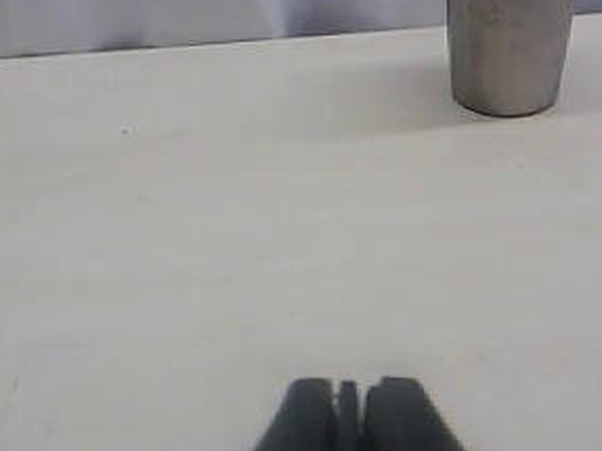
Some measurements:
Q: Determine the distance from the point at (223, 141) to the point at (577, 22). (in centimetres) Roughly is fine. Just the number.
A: 27
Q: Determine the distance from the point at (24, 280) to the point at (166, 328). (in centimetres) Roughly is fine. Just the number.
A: 8
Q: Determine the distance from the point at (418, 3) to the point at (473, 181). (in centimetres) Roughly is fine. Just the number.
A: 21
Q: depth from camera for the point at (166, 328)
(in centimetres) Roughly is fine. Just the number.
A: 43
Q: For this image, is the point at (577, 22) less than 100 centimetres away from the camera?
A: yes
